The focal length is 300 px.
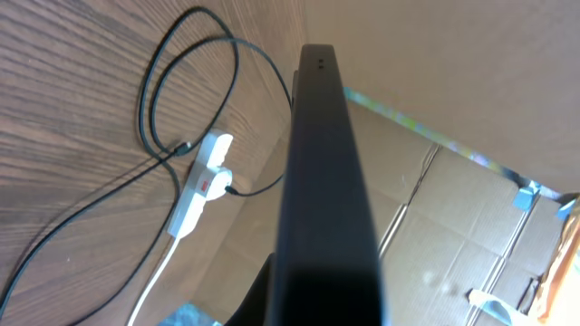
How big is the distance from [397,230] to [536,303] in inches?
16.36

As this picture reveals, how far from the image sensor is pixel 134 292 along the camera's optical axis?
51.5 centimetres

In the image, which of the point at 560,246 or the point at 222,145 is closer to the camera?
the point at 222,145

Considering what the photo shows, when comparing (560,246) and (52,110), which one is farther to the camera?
(560,246)

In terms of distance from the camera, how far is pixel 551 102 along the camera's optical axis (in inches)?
19.06

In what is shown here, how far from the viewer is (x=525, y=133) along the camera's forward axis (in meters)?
0.609

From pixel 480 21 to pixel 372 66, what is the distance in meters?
0.286

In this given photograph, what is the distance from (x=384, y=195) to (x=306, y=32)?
0.519 m

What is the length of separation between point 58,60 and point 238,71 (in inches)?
11.23

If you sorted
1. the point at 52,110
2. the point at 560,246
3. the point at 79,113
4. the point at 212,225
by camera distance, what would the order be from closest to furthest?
the point at 52,110, the point at 79,113, the point at 212,225, the point at 560,246

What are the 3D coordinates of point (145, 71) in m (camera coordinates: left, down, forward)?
(0.146, -0.092, 0.293)

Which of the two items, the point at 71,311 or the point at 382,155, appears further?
the point at 382,155

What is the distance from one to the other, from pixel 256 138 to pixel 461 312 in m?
0.761

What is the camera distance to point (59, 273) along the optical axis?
32.0 centimetres

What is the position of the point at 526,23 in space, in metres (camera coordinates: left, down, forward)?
(-0.305, -0.181, 0.378)

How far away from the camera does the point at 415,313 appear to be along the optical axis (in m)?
0.849

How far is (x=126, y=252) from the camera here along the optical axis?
427 mm

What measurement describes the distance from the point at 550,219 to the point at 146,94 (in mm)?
1052

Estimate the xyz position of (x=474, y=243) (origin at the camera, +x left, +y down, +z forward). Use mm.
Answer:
(-533, 232, 848)

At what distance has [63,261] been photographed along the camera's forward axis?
1.041 feet

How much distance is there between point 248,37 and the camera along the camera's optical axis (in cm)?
44.8

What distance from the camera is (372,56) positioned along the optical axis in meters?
0.641

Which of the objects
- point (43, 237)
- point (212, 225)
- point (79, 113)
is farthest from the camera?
point (212, 225)
